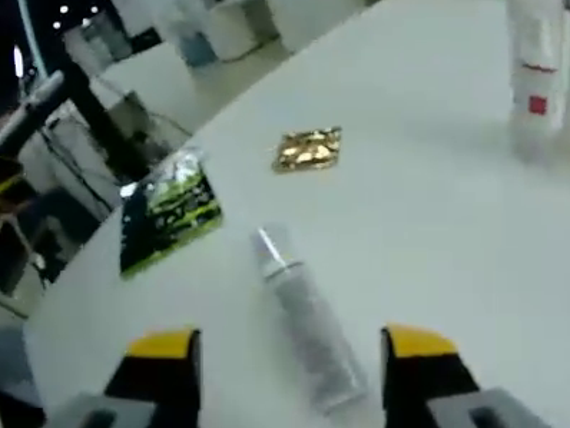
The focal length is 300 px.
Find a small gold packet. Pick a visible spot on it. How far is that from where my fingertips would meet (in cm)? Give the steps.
Where the fingertips would meet: pixel (315, 320), depth ≈ 12.8 cm
Small gold packet: pixel (307, 151), depth ≈ 29.0 cm
Ahead = object depth - fingertip depth = 29.0 - 12.8 = 16.2 cm
Right of the fingertips ≈ 0.5 cm
Down from the fingertips ≈ -10.1 cm
Straight-line distance = sqrt(ahead^2 + right^2 + down^2) = sqrt(16.2^2 + 0.5^2 + (-10.1)^2) = 19.1 cm
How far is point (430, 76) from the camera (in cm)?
32.5
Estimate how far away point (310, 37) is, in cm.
256.7
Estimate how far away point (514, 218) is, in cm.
16.4
